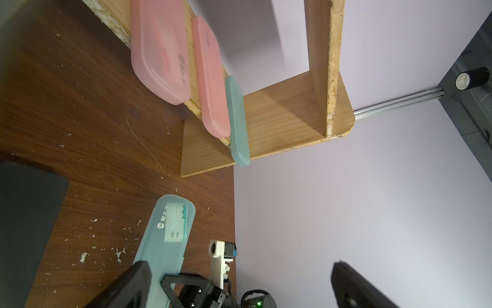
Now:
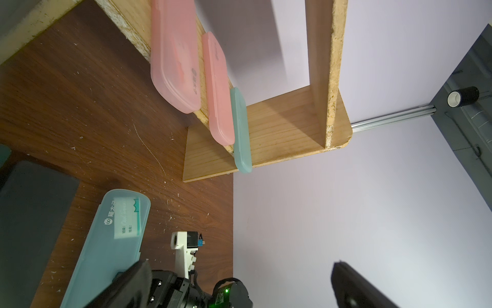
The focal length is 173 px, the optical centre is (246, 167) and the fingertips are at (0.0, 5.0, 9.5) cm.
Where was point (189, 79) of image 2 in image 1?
[176, 67]
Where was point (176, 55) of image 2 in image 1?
[160, 41]
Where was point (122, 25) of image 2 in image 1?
[95, 6]
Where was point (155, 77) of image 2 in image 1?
[136, 66]
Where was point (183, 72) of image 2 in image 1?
[168, 60]
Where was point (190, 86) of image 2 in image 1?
[177, 75]
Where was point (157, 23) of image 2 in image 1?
[136, 5]
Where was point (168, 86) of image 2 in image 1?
[151, 75]
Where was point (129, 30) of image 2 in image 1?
[104, 12]
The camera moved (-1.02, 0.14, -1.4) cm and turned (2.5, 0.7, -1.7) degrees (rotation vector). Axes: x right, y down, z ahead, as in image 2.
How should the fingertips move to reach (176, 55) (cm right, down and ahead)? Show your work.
Match in image 1: (160, 41)
Lens distortion: small, but non-square pixels can throw off triangulation
Depth ≈ 21.9 cm
Right of the camera ≈ -8.8 cm
Down from the camera ≈ -13.2 cm
Offset = (right, down, depth) - fingertips = (-8.8, -13.2, 21.9) - (0.0, 5.0, 9.5) = (-8.8, -18.2, 12.4) cm
Between the fingers? no
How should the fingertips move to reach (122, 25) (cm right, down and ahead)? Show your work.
Match in image 1: (95, 6)
Lens distortion: small
Corrected for the turn = (95, 6) rotated by (-2.5, -0.7, 1.7) degrees = (102, 14)
Parallax in x = 102 - 122 = -20 px
Pixels from centre = 102 - 246 = -144 px
Depth = (focal length × move right - pixels from centre × move ahead) / parallax = (173 × (-1.02) - (-144) × (-1.4)) / (-20) = (-176.46 - 201.6) / (-20) = -378.06 / (-20) = 18.9 cm
Right of the camera ≈ -13.6 cm
Down from the camera ≈ -14.6 cm
Offset = (right, down, depth) - fingertips = (-13.6, -14.6, 18.9) - (0.0, 5.0, 9.5) = (-13.6, -19.6, 9.4) cm
Between the fingers? no
